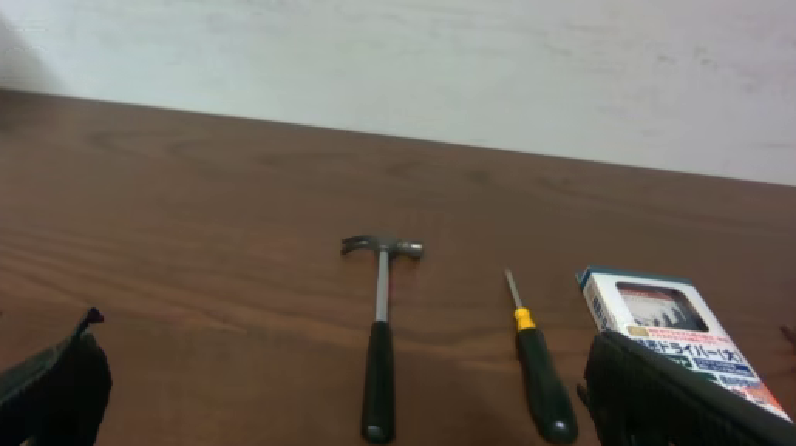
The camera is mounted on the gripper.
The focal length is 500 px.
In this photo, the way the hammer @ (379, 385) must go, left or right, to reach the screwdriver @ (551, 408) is right.
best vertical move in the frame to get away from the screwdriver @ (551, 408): up
